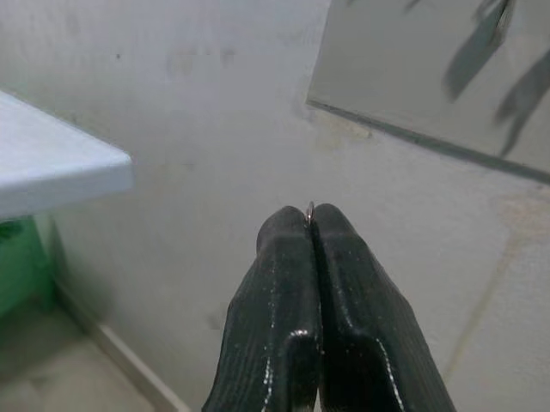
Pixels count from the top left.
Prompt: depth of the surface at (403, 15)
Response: around 0.309 metres

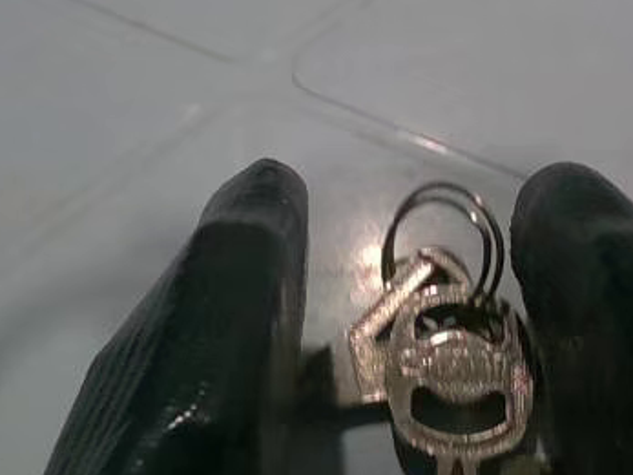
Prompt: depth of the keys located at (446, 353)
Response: around 0.104 metres

